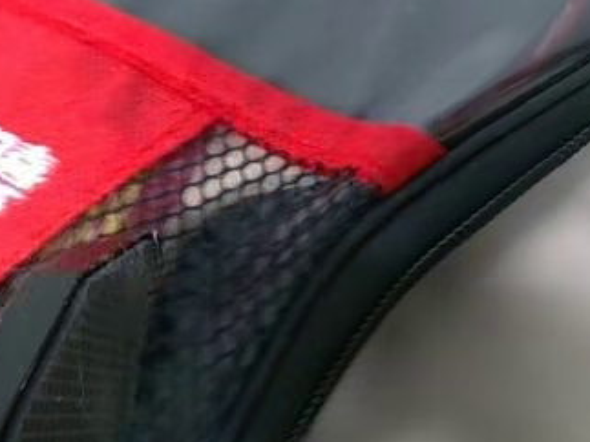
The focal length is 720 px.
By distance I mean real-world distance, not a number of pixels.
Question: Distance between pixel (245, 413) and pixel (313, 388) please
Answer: 1.4 centimeters.

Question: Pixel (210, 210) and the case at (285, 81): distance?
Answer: 2.8 centimeters.

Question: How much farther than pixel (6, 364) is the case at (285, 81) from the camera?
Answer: 6.0 centimeters.

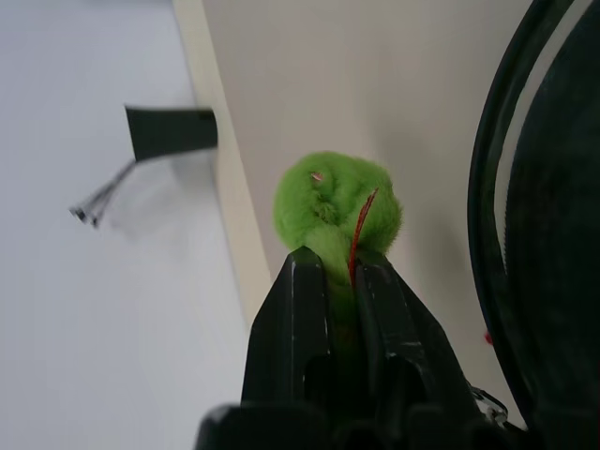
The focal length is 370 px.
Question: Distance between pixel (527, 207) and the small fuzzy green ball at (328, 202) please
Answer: 7.3 centimeters.

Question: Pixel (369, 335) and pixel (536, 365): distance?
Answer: 8.8 centimeters.

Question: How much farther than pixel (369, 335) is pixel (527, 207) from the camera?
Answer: 5.6 centimeters.

